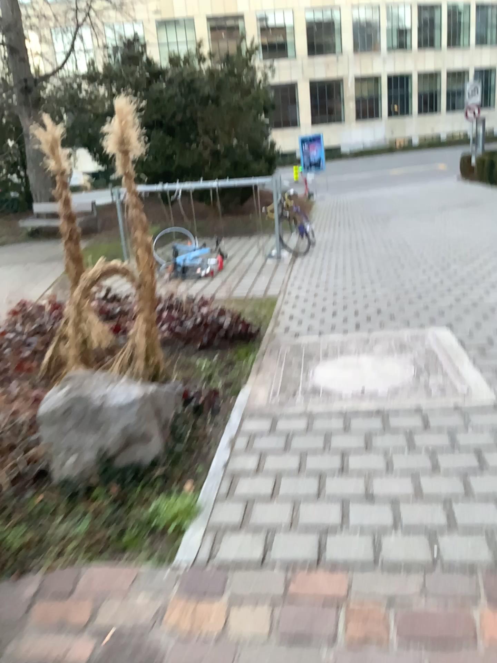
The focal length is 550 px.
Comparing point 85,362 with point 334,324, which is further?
point 334,324

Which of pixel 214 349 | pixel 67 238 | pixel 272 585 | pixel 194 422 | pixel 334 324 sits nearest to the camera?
pixel 272 585

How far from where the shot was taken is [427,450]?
260 centimetres

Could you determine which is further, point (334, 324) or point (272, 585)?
point (334, 324)

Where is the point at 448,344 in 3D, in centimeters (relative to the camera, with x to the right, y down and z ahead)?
(143, 14, 396)

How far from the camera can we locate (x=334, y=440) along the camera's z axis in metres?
2.80

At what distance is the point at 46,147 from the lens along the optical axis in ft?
12.3

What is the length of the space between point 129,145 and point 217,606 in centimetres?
254

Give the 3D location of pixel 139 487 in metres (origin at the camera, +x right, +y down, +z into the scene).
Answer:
(-0.49, 0.73, 2.50)

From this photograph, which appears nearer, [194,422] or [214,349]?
[194,422]

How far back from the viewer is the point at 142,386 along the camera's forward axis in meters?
2.65

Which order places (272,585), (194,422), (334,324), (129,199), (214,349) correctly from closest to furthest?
1. (272,585)
2. (194,422)
3. (129,199)
4. (214,349)
5. (334,324)

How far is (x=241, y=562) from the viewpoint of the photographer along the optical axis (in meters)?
2.07

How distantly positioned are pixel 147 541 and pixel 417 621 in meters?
1.04

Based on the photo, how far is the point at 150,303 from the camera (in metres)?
3.51

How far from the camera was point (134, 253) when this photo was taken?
3.39 meters

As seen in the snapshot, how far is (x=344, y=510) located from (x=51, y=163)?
2.95 m

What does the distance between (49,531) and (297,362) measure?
2.13 metres

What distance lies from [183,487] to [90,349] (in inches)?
69.3

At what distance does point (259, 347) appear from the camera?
4.32m

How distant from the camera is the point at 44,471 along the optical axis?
8.80 ft

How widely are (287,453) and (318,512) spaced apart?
20.7 inches

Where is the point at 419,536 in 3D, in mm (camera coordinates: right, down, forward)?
(623, 767, 2010)
